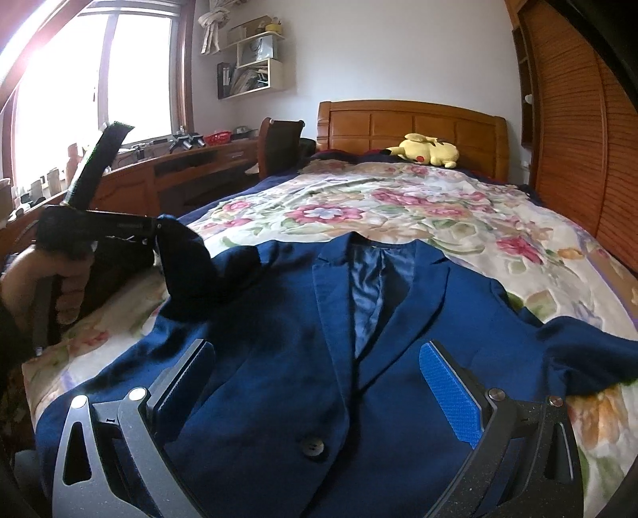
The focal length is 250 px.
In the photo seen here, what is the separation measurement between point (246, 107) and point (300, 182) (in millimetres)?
1396

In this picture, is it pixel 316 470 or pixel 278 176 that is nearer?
pixel 316 470

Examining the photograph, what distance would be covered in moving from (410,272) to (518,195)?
1136mm

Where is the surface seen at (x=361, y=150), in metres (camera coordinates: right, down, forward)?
(0.310, -0.849, 1.559)

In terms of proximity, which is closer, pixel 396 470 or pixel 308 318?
pixel 396 470

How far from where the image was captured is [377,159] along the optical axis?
4.442 ft

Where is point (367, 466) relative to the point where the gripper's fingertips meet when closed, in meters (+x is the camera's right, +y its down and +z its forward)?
(0.034, 0.099, 0.002)

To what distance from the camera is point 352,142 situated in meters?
1.566

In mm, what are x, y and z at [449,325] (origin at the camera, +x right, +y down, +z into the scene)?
(148, 60, 245)

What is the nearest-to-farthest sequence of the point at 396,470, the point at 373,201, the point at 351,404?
1. the point at 396,470
2. the point at 351,404
3. the point at 373,201

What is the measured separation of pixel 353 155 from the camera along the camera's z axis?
1461 mm

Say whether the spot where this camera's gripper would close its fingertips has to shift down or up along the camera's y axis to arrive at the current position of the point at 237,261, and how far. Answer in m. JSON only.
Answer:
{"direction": "up", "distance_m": 0.050}

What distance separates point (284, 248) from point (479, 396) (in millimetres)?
374

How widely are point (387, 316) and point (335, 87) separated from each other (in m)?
1.882

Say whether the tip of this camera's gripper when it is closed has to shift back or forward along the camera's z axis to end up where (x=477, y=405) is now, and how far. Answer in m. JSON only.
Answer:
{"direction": "back", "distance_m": 0.069}

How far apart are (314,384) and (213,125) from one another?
2.134 m

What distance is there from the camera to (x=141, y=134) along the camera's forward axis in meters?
1.196

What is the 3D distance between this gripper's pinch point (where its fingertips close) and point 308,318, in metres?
0.149

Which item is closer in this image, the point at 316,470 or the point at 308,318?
the point at 316,470

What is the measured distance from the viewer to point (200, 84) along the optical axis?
136.7 centimetres

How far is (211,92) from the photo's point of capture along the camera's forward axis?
1.495m

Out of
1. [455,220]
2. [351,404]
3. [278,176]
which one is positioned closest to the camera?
[351,404]

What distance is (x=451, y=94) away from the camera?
3.935 ft

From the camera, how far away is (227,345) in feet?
0.781

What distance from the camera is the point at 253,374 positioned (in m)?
0.207

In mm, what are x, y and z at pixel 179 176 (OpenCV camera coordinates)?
(-767, -532, 1143)

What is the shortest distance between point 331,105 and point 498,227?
5.054 ft
